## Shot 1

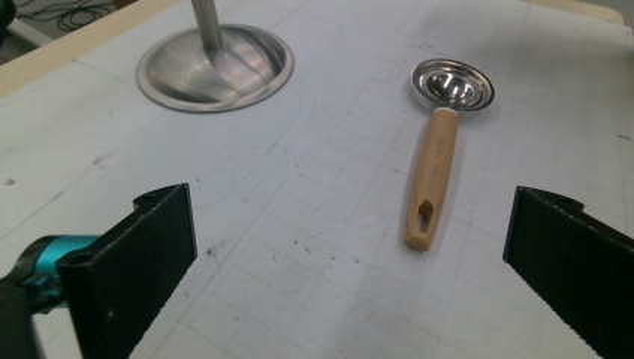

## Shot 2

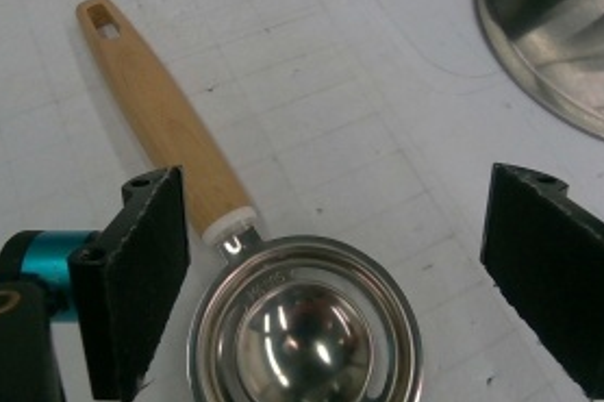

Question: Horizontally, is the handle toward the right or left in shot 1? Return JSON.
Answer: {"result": "right"}

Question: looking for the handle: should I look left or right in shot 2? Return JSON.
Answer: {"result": "left"}

